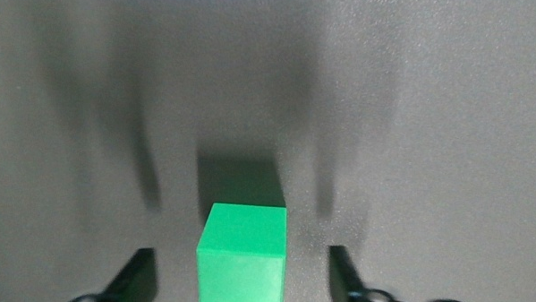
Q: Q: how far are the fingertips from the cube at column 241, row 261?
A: Approximately 36 millimetres.
